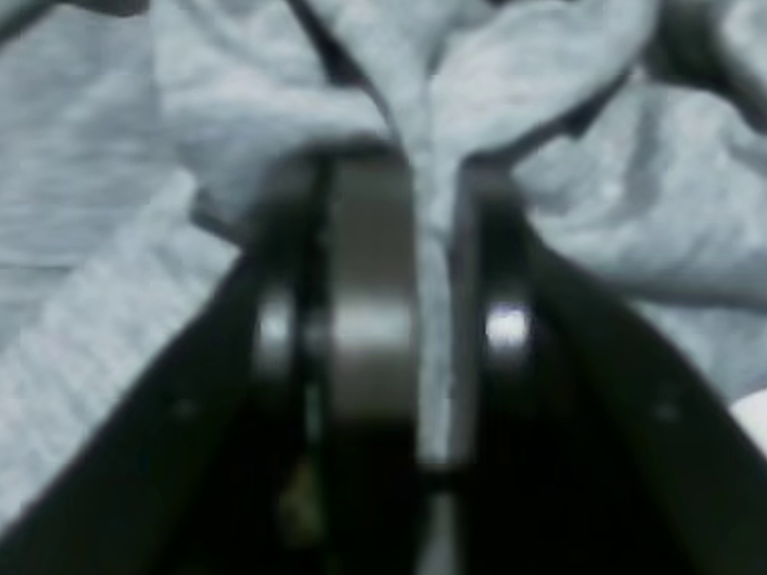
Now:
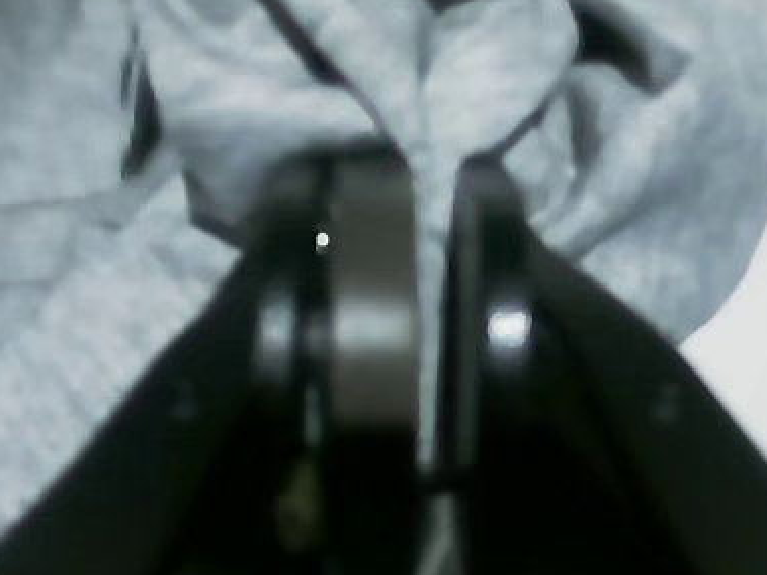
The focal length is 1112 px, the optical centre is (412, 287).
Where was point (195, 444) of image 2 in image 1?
on the gripper
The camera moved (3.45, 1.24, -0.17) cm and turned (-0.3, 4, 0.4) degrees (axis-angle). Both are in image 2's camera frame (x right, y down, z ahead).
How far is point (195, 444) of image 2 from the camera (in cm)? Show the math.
In image 1: it moves with the camera, so can't triangulate
Estimated depth ≈ 8.1 cm
